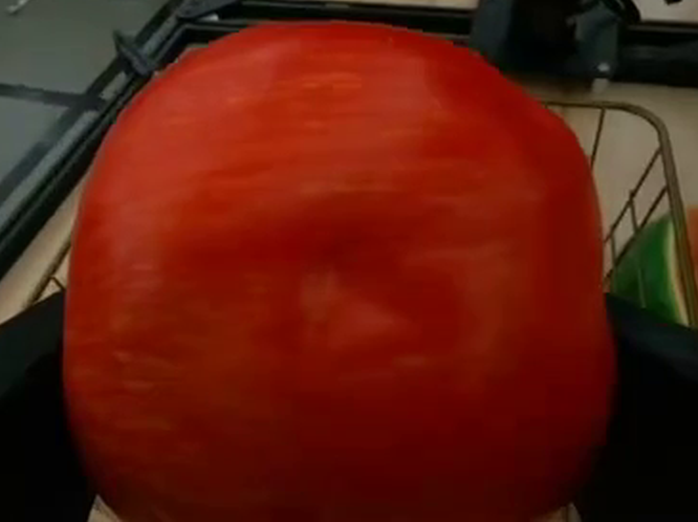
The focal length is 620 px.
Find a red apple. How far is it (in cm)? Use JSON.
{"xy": [339, 264], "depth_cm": 6.3}
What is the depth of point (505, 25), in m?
0.565
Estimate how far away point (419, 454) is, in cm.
6.1
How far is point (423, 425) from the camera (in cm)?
6.1
